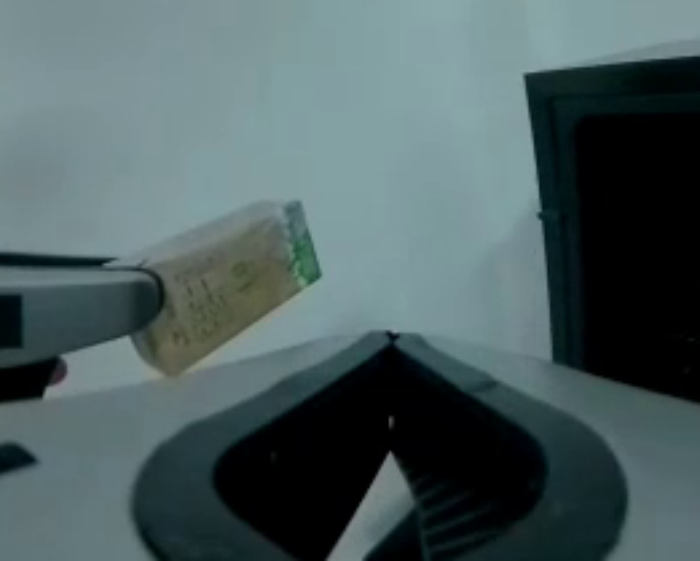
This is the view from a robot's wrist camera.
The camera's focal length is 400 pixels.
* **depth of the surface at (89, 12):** 36 centimeters
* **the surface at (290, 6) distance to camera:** 46 centimeters
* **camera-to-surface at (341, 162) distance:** 57 centimeters
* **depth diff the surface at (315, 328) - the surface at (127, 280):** 47 centimeters
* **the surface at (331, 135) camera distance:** 55 centimeters
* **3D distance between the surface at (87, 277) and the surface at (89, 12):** 41 centimeters
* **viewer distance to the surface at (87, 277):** 15 centimeters
